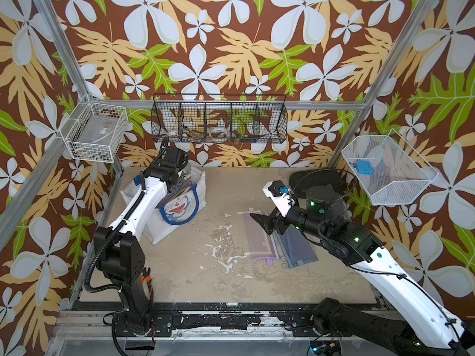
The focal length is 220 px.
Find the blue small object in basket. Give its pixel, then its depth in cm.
(365, 166), 87.6 cm
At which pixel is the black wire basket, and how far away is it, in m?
(181, 117), 0.985 m
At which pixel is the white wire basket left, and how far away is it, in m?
(90, 131), 0.876 m
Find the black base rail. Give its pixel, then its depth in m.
(294, 320), 0.762 m
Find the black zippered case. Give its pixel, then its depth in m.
(333, 179), 1.104 m
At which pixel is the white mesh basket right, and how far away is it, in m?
(398, 175), 0.803 m
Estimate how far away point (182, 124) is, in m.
1.013
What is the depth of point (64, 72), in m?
0.813
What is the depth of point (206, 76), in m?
0.878
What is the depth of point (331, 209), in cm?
45.3
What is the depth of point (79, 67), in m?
0.849
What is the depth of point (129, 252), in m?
0.466
